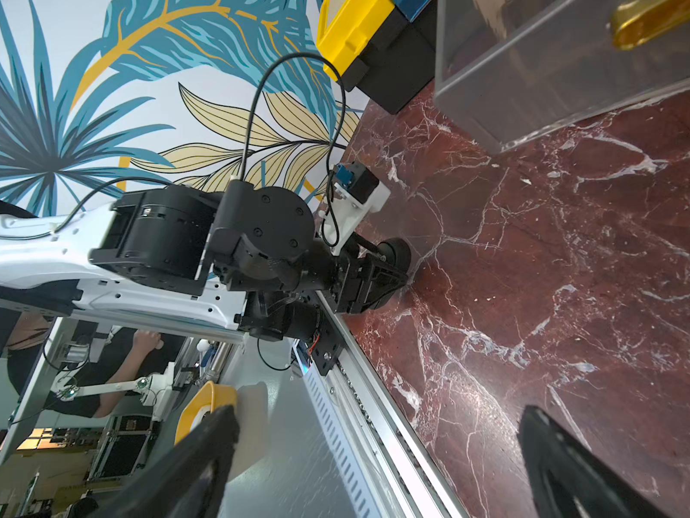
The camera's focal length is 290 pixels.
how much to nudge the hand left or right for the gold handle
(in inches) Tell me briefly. 3.6 inches to the right.
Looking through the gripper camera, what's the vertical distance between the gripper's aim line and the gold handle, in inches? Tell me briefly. Moving 4.4 inches up aligns it.
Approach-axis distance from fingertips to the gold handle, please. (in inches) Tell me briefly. 2.4 inches ahead.
